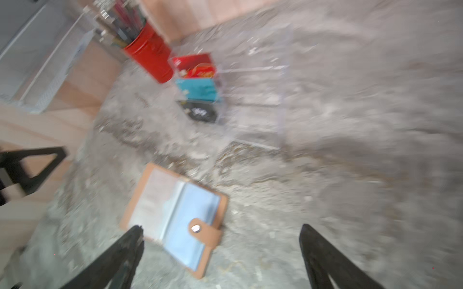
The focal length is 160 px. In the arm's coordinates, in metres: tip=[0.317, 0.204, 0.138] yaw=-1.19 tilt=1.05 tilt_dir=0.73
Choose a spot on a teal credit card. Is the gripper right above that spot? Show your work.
Teal credit card: pixel (198, 88)
Where the gripper would land: (277, 235)
Offset right in the picture ≈ -0.088 m
Offset up in the picture ≈ 0.208 m
Picture right, in the arm's axes = (cos(yaw), sin(yaw)) = (cos(-1.19), sin(-1.19)) = (0.372, -0.928)
Picture up, in the arm's axes = (-sin(yaw), cos(yaw)) = (0.928, 0.372)
Move = offset right * picture right + offset up * picture up = -0.088 * (0.372, -0.928) + 0.208 * (0.928, 0.372) = (0.160, 0.159) m
Target = tip + move = (0.317, 0.204) + (0.160, 0.159) = (0.477, 0.363) m
Distance to move = sqrt(0.160^2 + 0.159^2) = 0.226 m
Lined up (within 0.02 m)? 0.226 >= 0.02, so no
